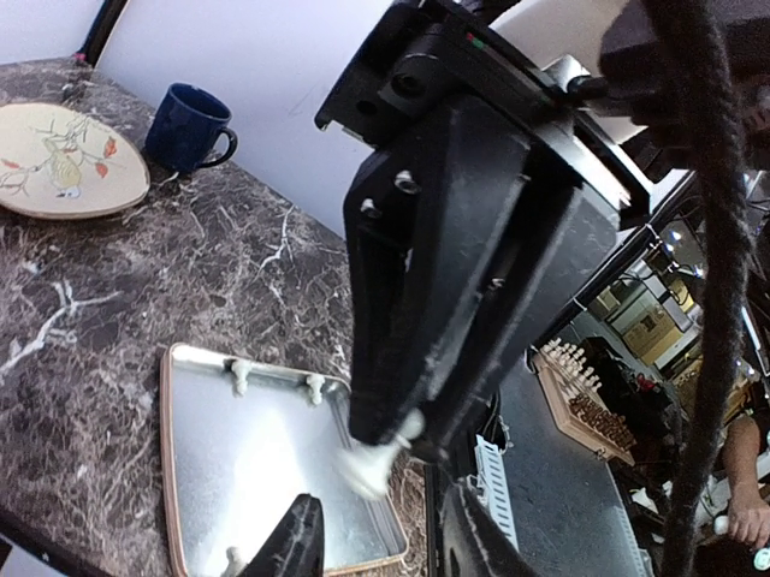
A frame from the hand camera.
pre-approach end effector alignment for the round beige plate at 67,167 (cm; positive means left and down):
(30, -7)
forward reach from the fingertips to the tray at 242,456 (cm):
13
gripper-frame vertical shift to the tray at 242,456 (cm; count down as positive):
12
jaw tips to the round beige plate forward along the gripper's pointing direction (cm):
27
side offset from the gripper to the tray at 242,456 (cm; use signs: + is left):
9
